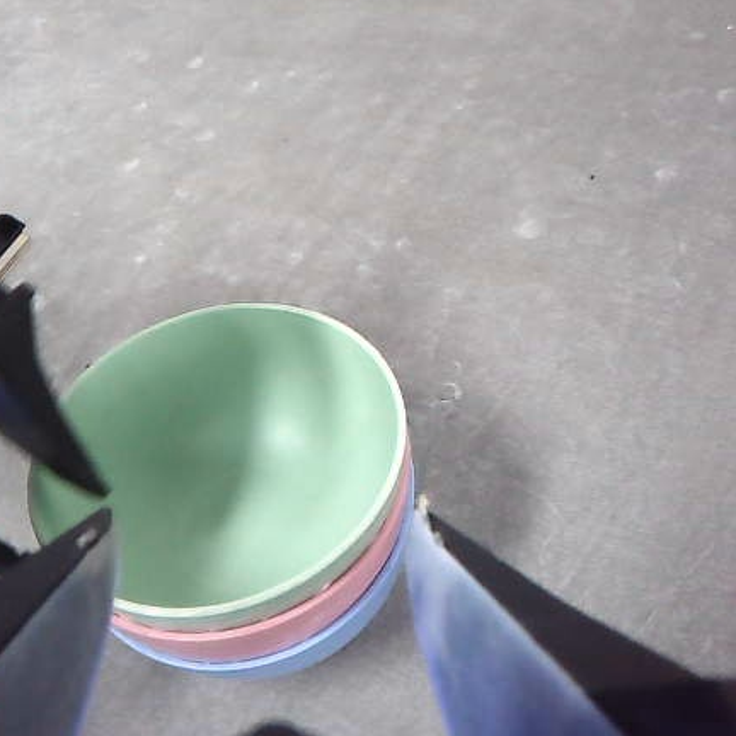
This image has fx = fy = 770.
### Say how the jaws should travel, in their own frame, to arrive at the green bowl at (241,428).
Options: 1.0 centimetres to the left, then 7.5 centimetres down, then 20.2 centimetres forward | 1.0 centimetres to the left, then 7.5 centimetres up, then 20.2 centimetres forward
1.0 centimetres to the left, then 7.5 centimetres down, then 20.2 centimetres forward

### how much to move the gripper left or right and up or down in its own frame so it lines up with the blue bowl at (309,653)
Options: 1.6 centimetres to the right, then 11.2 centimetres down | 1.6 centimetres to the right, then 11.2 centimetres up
1.6 centimetres to the right, then 11.2 centimetres down

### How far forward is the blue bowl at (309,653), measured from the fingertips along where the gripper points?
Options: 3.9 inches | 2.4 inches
3.9 inches

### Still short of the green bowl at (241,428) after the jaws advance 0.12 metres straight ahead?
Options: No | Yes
Yes

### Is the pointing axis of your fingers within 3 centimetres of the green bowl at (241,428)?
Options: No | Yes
No

